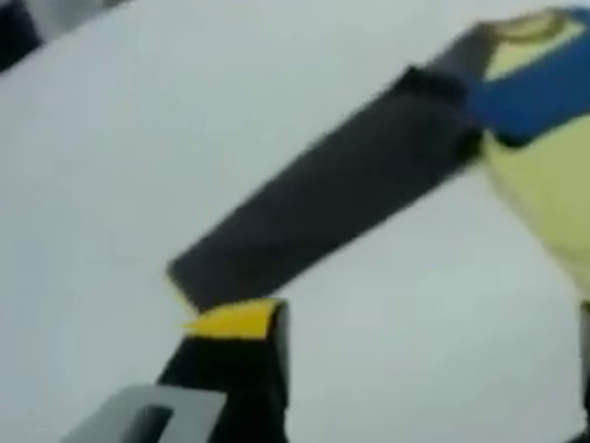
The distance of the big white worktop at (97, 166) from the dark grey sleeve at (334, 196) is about 34.3 cm.
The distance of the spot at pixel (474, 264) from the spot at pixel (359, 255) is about 8.7 cm.
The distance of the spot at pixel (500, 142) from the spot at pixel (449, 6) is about 29.4 cm.
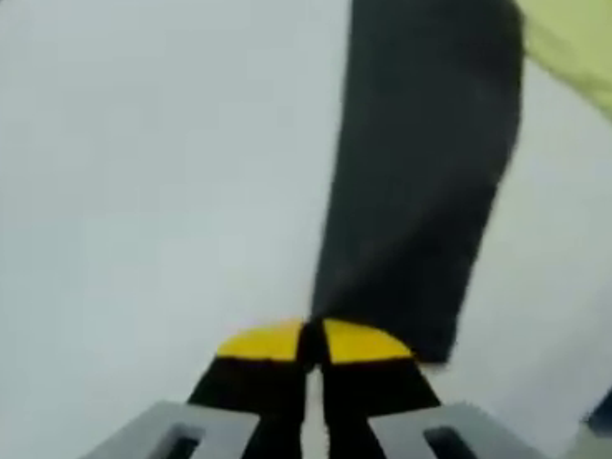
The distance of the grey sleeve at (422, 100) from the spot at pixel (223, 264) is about 15.4 cm.
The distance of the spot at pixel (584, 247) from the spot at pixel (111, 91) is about 37.0 cm.
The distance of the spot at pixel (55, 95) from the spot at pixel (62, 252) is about 18.2 cm.
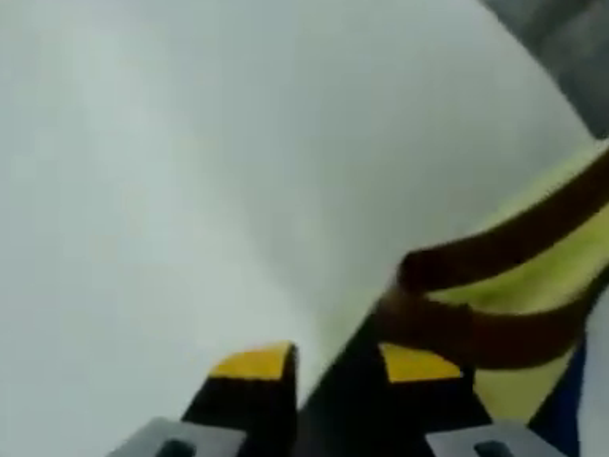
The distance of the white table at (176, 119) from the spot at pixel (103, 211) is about 6.9 cm.
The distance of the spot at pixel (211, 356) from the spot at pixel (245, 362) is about 7.6 cm.
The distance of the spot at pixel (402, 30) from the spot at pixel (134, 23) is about 18.6 cm.
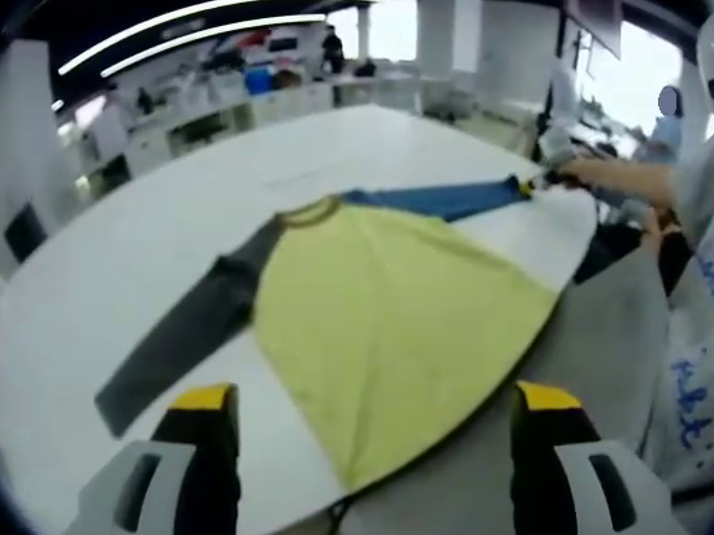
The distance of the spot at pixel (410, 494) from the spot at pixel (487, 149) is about 91.3 cm.
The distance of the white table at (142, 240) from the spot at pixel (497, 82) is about 534.9 cm.
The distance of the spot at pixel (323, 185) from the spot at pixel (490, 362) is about 48.7 cm.
